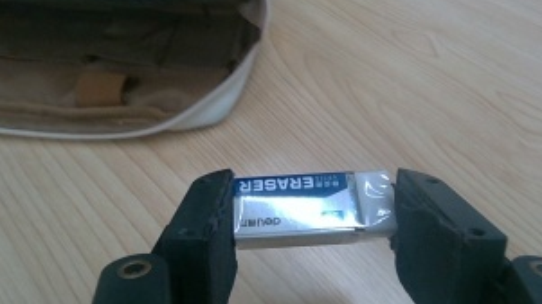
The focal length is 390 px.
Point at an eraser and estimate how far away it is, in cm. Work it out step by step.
Location: (308, 209)
Endpoints: (235, 213), (393, 205)
Size in the image = √((393 - 235)² + (213 - 205)²) = 158 px
True size ≈ 3.7 cm
Depth = focal length × true size / size in the image = 390 × 3.7 / 158 = 9.1 cm
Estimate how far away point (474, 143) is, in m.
0.188
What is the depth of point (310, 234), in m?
0.088
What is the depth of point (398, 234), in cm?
9.1
